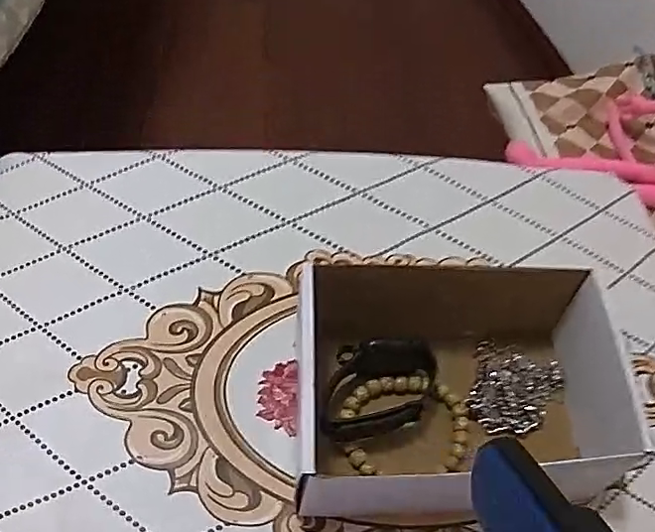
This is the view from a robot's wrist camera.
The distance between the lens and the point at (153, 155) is 18.7 inches.
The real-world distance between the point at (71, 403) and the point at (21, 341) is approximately 2.4 inches.
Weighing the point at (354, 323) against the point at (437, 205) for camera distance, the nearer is the point at (354, 323).
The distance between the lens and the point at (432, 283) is 13.6 inches.
